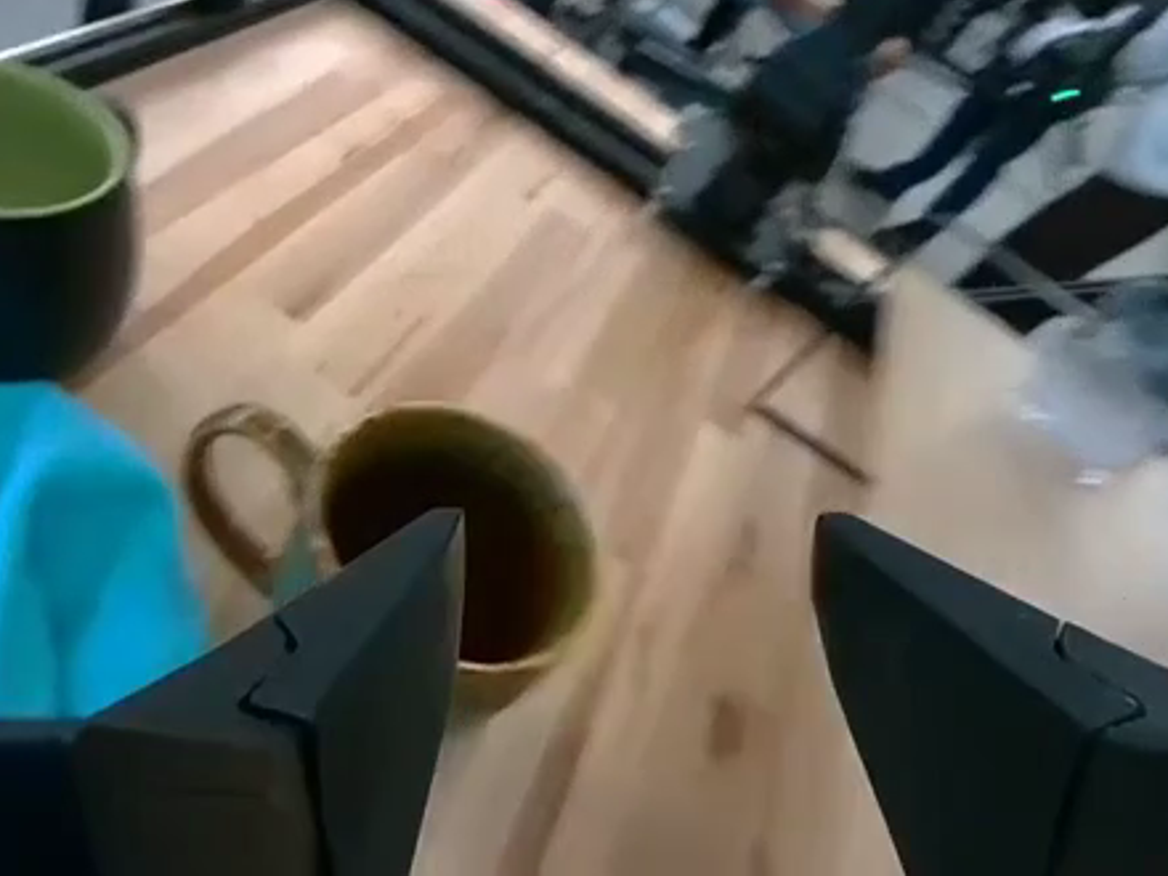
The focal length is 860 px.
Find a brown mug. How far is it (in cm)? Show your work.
Pixel: (426, 455)
Endpoints: (211, 414), (582, 622)
Span in pixels = √((582 − 211)² + (622 − 414)²) = 425 px
Physical span ≈ 14.2 cm
Distance = focal length × physical span ÷ span in pixels = 860 × 14.2 ÷ 425 = 28.7 cm
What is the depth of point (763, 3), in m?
1.528
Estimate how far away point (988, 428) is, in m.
0.421
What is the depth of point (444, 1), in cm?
72.7
